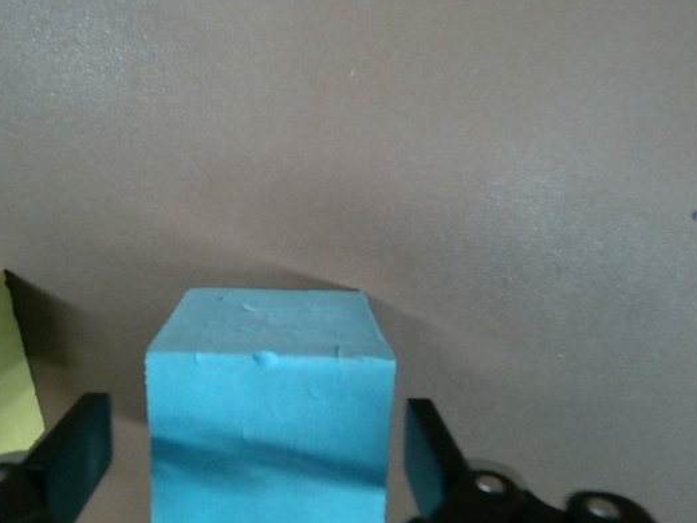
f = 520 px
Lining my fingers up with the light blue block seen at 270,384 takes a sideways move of 0.5 centimeters to the right.
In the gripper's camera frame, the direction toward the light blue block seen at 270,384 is up.
